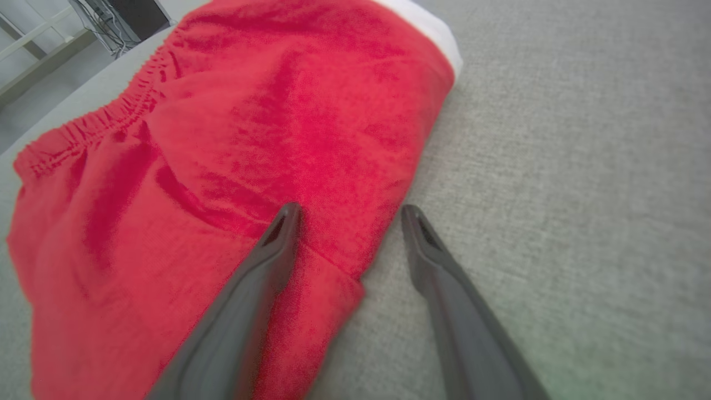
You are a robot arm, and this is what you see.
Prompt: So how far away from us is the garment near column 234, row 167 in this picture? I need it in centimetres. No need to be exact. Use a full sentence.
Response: Along the camera's viewing axis, the garment near column 234, row 167 is 11 cm out.

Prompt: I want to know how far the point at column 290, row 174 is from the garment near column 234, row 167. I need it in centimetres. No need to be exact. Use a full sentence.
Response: Measured point to point, the point at column 290, row 174 and the garment near column 234, row 167 are 2 cm apart.

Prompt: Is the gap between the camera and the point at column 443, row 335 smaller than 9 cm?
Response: Yes

